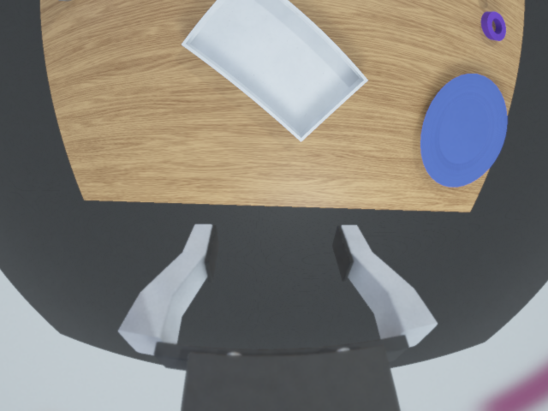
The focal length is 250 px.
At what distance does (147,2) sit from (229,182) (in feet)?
1.222

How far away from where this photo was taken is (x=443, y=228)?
4.915ft

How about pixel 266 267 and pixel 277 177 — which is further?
pixel 266 267

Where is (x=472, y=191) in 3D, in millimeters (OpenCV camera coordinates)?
(495, -35, 491)

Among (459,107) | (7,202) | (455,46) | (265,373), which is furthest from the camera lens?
(7,202)

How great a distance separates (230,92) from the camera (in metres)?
0.380

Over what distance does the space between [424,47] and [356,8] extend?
0.137 meters

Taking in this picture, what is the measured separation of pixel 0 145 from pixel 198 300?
7.031ft

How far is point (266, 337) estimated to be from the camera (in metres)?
2.402

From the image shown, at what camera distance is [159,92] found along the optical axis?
1.223 ft

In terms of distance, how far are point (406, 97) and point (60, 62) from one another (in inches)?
26.17

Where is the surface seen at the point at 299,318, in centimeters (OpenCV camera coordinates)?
(24.0, 104.0, 214.2)

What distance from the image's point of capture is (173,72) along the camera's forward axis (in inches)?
13.95

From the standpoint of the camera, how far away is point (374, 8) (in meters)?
0.291

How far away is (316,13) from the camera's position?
11.91 inches

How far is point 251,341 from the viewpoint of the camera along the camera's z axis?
2.467 m
